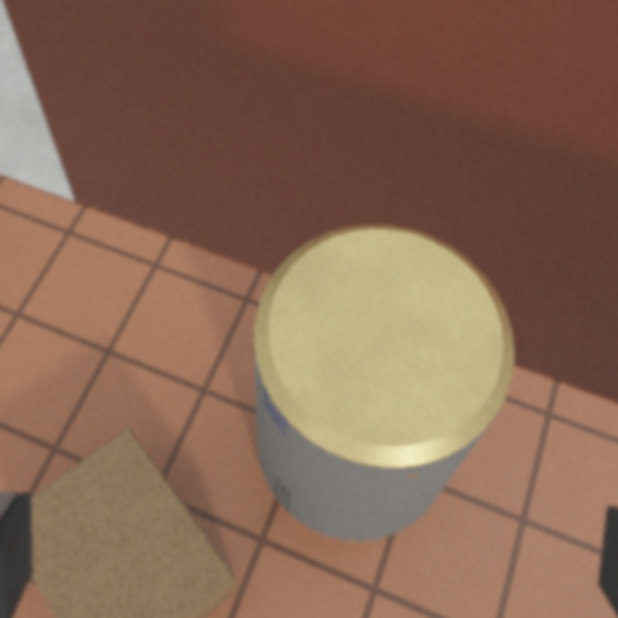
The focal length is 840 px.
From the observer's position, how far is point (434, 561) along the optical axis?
325mm

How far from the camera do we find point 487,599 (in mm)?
320

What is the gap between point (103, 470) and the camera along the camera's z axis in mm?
308

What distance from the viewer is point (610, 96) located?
0.555 meters

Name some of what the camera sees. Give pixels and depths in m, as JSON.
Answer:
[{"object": "can", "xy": [374, 376], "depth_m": 0.236}, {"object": "box", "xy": [122, 561], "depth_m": 0.295}]

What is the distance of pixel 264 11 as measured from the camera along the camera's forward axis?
1.970 ft

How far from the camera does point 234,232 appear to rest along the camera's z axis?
92.0 cm
